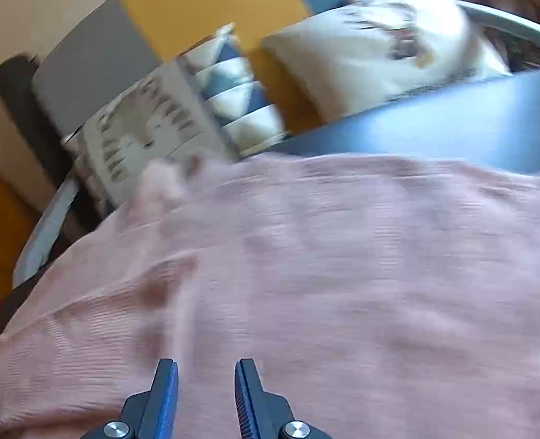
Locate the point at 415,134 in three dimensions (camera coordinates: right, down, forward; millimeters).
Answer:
(121, -73, 239)

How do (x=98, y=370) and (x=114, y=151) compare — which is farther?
(x=114, y=151)

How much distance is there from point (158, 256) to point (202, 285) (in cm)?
5.2

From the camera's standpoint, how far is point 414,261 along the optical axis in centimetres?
15.5

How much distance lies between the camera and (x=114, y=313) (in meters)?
0.200

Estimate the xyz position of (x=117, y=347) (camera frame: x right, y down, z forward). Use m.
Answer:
(-0.096, 0.080, 0.176)

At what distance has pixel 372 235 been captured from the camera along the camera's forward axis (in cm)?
17.5

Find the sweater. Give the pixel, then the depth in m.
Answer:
[370,283], 0.154 m

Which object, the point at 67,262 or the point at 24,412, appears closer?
the point at 24,412

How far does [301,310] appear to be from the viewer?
0.157 m

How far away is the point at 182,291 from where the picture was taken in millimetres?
189

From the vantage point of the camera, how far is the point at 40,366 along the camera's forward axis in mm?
189

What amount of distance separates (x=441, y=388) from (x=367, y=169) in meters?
0.149

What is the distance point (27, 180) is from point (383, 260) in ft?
4.403

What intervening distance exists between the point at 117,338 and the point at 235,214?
0.389 ft

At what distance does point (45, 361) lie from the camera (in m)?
0.191

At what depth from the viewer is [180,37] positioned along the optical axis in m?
0.659

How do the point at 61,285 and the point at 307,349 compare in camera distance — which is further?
the point at 61,285
